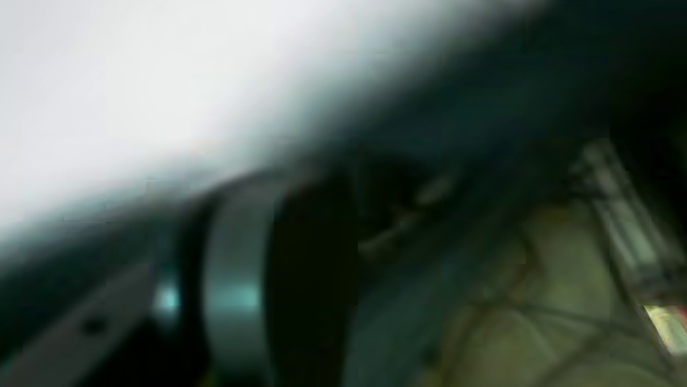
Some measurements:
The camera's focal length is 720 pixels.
Depth reading at the point at (134, 294)?
(A) 12.1 centimetres
(B) 8.4 centimetres
(C) 17.3 centimetres
(D) 5.9 centimetres

(B) 8.4 centimetres

How far is the point at (230, 332) from where the picture was taken?
(A) 12.1 centimetres
(B) 8.1 centimetres

(B) 8.1 centimetres

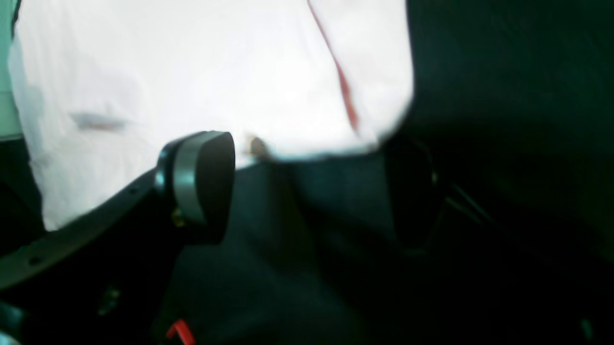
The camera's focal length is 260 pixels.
Depth reading at the point at (590, 195)?
(A) 16.3 centimetres
(B) 34.1 centimetres
(C) 7.8 centimetres
(D) 3.7 centimetres

(C) 7.8 centimetres

How far is the point at (118, 109) from where the picture was taken?
(A) 23.7 centimetres
(B) 12.9 centimetres

(A) 23.7 centimetres

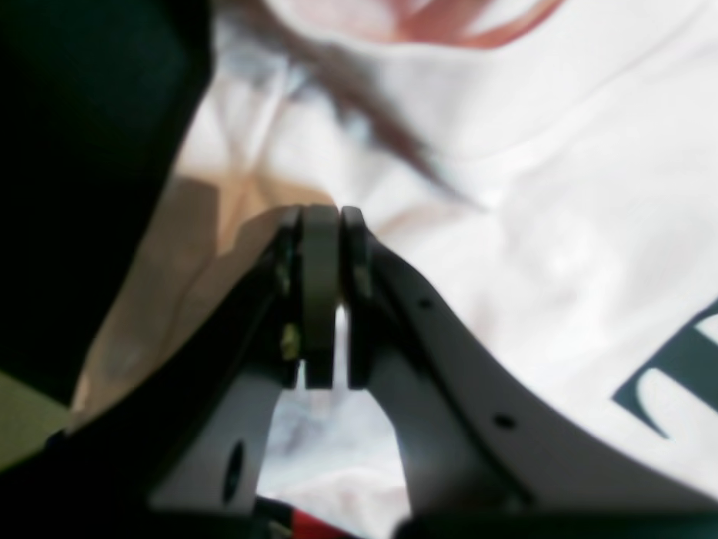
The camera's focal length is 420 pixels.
Depth reading at the point at (502, 390)?
(A) 40.5 centimetres
(B) 11.9 centimetres
(C) 21.9 centimetres
(D) 6.4 centimetres

(D) 6.4 centimetres

How far is the point at (559, 306) from where the picture was taken?
(A) 13.6 centimetres
(B) 20.6 centimetres

(A) 13.6 centimetres

